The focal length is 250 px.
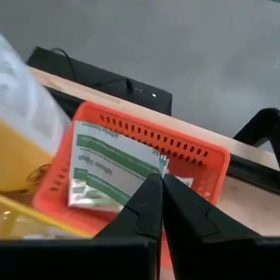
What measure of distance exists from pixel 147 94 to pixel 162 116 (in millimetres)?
408

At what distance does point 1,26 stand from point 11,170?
1530mm

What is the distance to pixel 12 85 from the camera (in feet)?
0.510

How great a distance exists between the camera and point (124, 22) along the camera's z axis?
1.391 metres

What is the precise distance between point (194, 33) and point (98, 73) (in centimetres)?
87.8

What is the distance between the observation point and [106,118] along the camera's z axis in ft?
0.855

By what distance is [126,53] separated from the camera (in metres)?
1.326

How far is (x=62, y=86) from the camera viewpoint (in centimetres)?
31.8

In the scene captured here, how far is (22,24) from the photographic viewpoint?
1407mm

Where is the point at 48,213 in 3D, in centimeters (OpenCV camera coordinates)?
(-8.1, 6.5, 22.3)

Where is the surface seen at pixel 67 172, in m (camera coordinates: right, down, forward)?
(-0.072, 0.032, 0.252)

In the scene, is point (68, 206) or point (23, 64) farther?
point (68, 206)

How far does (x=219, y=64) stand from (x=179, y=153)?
45.95 inches

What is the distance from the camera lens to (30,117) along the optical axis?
0.599 ft

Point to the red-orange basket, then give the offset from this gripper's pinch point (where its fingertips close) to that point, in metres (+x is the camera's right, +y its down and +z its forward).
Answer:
[202,159], offset (0.053, 0.001, 0.147)

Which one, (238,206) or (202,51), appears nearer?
(238,206)

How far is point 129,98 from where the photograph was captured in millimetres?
682

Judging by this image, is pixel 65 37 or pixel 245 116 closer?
pixel 245 116
